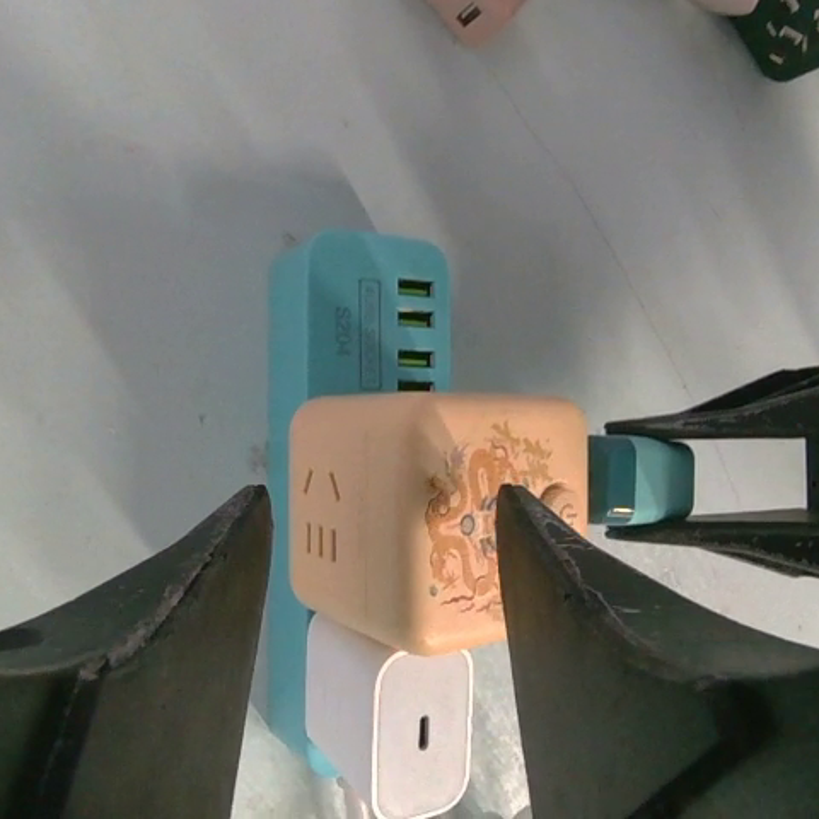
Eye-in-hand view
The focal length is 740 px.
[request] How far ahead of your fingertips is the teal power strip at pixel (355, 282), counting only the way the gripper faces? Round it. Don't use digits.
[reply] Eight centimetres.
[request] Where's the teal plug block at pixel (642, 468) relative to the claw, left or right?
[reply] Right.
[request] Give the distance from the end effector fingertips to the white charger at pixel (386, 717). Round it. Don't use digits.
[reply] Six centimetres.
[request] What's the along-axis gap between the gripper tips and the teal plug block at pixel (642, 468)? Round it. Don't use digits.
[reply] Four centimetres.
